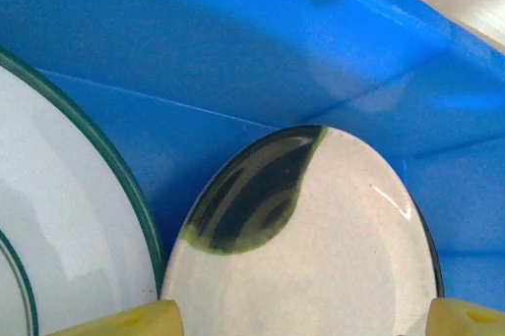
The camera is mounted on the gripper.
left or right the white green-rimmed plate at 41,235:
left
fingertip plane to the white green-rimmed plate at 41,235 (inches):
0.7
